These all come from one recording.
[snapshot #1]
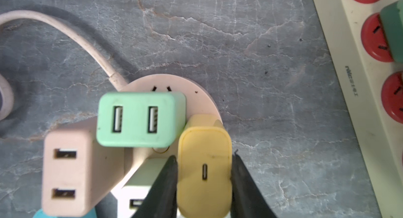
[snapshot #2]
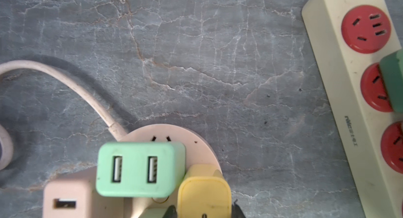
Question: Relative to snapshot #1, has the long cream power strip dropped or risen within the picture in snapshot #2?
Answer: dropped

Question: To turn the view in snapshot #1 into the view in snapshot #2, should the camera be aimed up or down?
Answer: up

